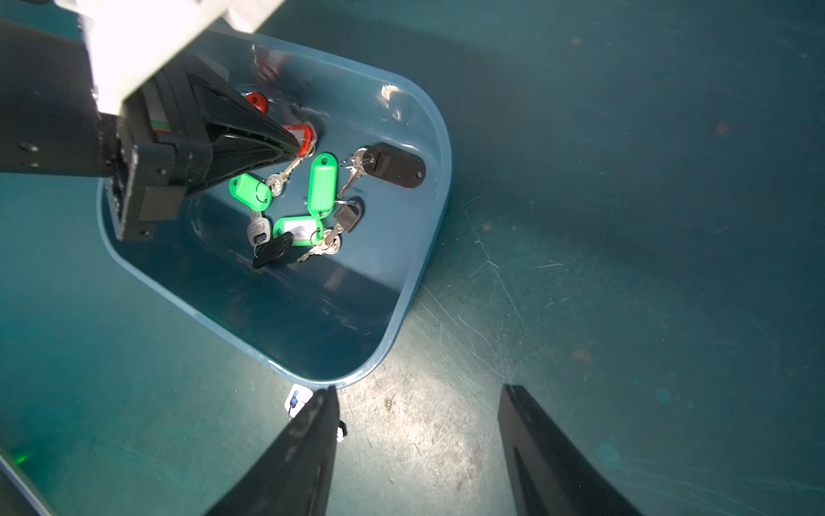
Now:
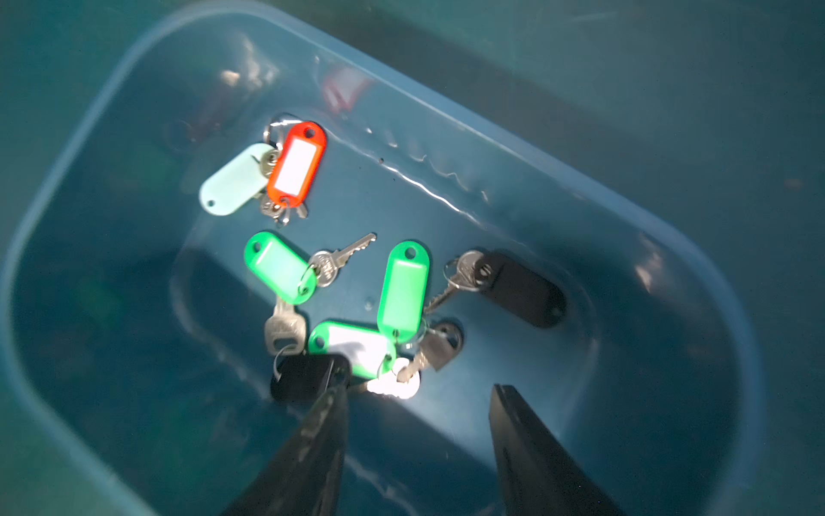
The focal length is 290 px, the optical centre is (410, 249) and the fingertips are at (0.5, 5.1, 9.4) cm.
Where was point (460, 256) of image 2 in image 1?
[353, 154]
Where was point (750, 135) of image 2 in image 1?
[539, 18]
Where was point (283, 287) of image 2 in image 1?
[253, 201]
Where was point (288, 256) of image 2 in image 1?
[254, 182]
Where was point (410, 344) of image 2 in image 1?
[330, 218]
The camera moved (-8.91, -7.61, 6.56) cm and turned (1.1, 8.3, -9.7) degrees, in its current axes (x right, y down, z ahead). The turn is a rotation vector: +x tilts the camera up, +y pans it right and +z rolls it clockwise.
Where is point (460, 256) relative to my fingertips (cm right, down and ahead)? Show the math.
Match in image 1: (353, 154)
Lens distortion: small
Without the rotation = (353, 154) rotated by (-1.1, -8.3, 9.7) degrees = (326, 145)
Shift in x = 326 - 460 = -134 px
Pixels from centre = 326 - 410 = -84 px
Depth = (focal length * move right - pixels from centre * move ahead) / shift = (290 * (-8.91) - (-84) * 6.56) / (-134) = (-2583.9 - (-551.04)) / (-134) = -2032.86 / (-134) = 15.2 cm
Right of the camera = (x - centre x) * depth / focal length = (460 - 410) * 15.2 / 290 = 2.6 cm
Down from the camera = (y - centre y) * depth / focal length = (256 - 249) * 15.2 / 290 = 0.4 cm
Offset = (right, down, depth) - fingertips = (2.6, 0.4, 15.2) - (0.5, 5.1, 9.4) = (2.1, -4.7, 5.8) cm
Is that point where the fingertips would close? no
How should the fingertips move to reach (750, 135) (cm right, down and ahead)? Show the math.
Match in image 1: (539, 18)
Lens distortion: small
Without the rotation = (539, 18) rotated by (-1.1, -8.3, 9.7) degrees = (523, 60)
Shift in x = 523 - 750 = -227 px
Pixels from centre = 523 - 410 = 113 px
Depth = (focal length * move right - pixels from centre * move ahead) / shift = (290 * (-8.91) - 113 * 6.56) / (-227) = (-2583.9 - 741.28) / (-227) = -3325.18 / (-227) = 14.6 cm
Right of the camera ~ 17.2 cm
Down from the camera ~ -5.4 cm
Offset = (right, down, depth) - fingertips = (17.2, -5.4, 14.6) - (0.5, 5.1, 9.4) = (16.7, -10.5, 5.2) cm
Is that point where the fingertips would close? no
